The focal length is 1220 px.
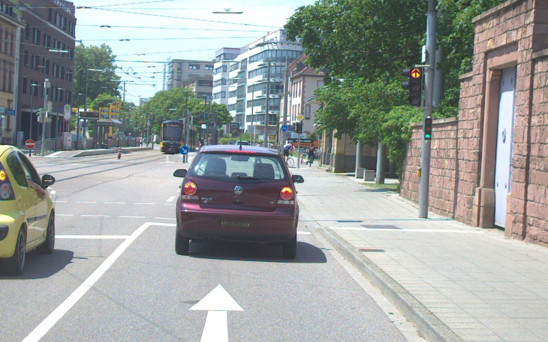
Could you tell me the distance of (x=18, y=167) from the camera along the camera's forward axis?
532 inches

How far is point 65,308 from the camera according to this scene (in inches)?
431

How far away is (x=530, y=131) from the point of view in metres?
19.4

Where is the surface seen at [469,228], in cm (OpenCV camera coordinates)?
(350, 103, 2193)

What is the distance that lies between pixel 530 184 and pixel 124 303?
953 centimetres

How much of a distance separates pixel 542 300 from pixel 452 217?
1443cm

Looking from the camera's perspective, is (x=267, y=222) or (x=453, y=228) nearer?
(x=267, y=222)

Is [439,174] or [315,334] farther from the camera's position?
[439,174]

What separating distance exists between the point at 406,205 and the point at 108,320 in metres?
19.9

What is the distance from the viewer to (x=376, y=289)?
1289 centimetres

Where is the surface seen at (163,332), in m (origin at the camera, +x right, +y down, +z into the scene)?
(-0.89, 1.29, 9.83)

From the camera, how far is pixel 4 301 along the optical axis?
1140cm

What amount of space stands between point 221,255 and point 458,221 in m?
9.38

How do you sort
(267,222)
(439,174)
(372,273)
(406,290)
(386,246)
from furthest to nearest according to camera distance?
(439,174) > (386,246) > (267,222) > (372,273) > (406,290)

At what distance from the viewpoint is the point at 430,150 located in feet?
101

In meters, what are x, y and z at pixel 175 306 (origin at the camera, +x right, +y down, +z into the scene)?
(-0.91, 1.24, 11.24)

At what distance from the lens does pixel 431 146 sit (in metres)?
30.5

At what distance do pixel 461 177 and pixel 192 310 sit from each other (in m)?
15.9

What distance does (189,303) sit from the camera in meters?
11.6

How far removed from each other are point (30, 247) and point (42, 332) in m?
3.86

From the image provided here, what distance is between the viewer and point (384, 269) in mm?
13933

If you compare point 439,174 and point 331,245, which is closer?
point 331,245

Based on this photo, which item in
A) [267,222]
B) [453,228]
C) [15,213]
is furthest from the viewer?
[453,228]
